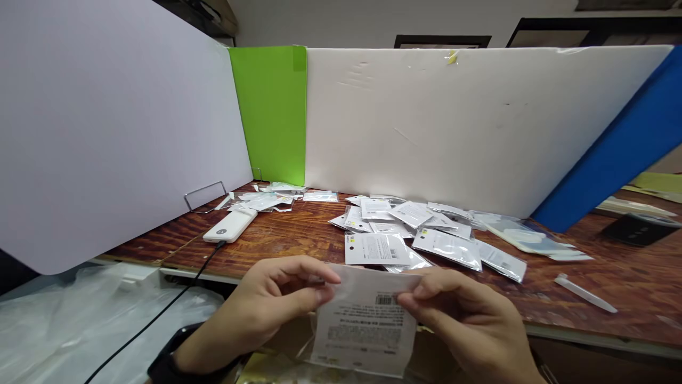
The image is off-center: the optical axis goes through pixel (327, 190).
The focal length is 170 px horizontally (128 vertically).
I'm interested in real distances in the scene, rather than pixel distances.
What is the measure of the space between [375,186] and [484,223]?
37.7 centimetres

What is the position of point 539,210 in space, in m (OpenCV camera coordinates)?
(0.749, 0.093, 0.595)

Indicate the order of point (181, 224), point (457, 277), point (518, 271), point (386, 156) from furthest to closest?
point (386, 156) → point (181, 224) → point (518, 271) → point (457, 277)

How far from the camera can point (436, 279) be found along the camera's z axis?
0.14 m

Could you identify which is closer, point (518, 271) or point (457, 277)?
point (457, 277)

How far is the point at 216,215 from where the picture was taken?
0.50m

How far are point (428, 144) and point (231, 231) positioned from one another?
26.34 inches

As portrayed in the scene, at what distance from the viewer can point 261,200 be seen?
0.55 m

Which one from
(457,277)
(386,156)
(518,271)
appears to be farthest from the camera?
(386,156)

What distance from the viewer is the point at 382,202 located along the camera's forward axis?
0.52 meters

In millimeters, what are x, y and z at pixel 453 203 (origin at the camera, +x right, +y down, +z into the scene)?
(469, 64, 627)

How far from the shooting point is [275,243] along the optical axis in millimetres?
402

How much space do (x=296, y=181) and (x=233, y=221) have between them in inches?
14.12

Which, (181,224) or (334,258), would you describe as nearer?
(334,258)

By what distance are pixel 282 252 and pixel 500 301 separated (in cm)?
34.9

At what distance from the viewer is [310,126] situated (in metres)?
0.60

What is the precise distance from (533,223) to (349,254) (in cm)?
71.4

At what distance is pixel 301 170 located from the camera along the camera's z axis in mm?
701

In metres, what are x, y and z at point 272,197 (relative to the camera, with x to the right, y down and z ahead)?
(-0.191, 0.031, 0.571)

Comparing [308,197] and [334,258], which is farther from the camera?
[308,197]

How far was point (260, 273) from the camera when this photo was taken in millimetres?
144

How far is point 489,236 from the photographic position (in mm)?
490

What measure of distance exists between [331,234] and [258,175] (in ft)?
1.75
